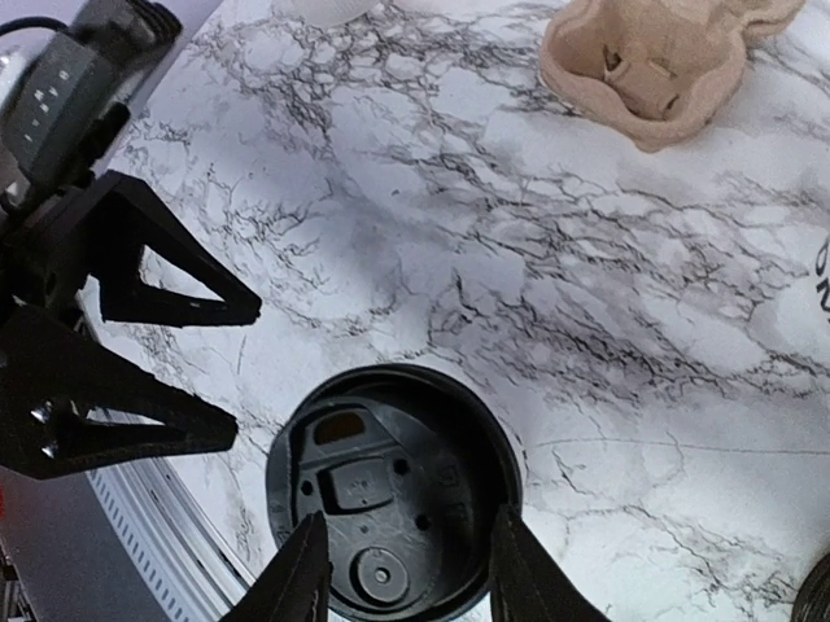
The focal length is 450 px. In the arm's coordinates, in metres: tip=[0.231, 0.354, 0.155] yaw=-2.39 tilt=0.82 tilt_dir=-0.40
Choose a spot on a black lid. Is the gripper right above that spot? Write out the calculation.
Black lid: pixel (393, 450)
Spot straight below the gripper: (439, 517)
Gap right in the image ≈ -0.013 m
Gap up in the image ≈ 0.019 m
Image right, in the arm's axes = (cos(yaw), sin(yaw)) = (cos(-2.39), sin(-2.39)) = (-0.731, -0.683)
Image up, in the arm's axes = (-sin(yaw), cos(yaw)) = (0.683, -0.731)
Move = gap right · image right + gap up · image up = -0.013 · (-0.731, -0.683) + 0.019 · (0.683, -0.731) = (0.022, -0.005) m
Goal = tip + move = (0.231, 0.354) + (0.022, -0.005) = (0.253, 0.349) m
Distance to move = √(0.022² + (-0.005)²) = 0.023 m
Lined up (within 0.02 m)? 0.023 ≥ 0.02, so no
